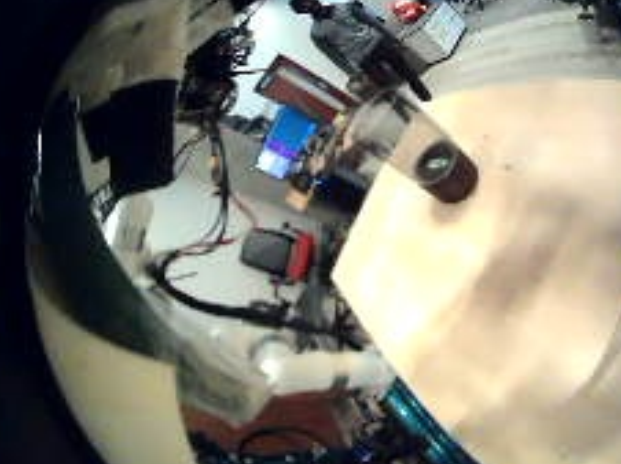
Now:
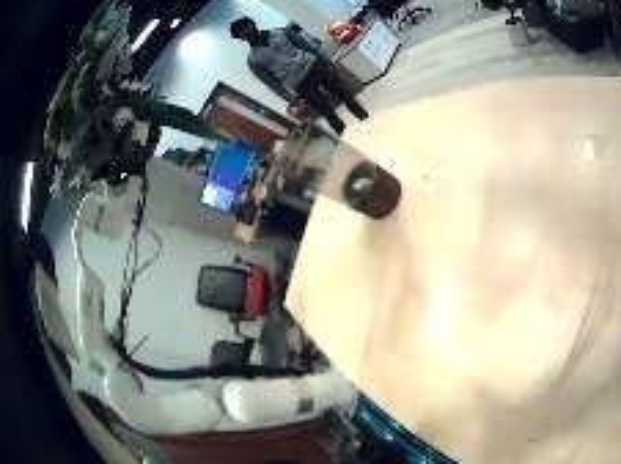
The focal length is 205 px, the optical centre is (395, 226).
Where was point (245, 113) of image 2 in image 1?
[305, 87]
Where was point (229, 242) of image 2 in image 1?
[280, 209]
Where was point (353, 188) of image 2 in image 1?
[426, 167]
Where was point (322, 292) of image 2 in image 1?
[375, 270]
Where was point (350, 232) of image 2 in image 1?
[414, 213]
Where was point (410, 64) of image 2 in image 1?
[477, 49]
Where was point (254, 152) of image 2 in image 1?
[313, 123]
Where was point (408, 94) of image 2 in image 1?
[474, 79]
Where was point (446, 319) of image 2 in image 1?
[509, 321]
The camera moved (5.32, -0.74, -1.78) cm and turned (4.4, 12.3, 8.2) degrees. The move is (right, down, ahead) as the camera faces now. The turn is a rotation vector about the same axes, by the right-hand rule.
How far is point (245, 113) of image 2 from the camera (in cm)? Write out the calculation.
Same point in image 1: (305, 87)
Lens distortion: too large to triangulate
Depth by eye ≈ 297.6 cm
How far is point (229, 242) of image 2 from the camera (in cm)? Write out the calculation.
Same point in image 1: (280, 209)
Lens distortion: too large to triangulate
Depth by eye ≈ 209.5 cm
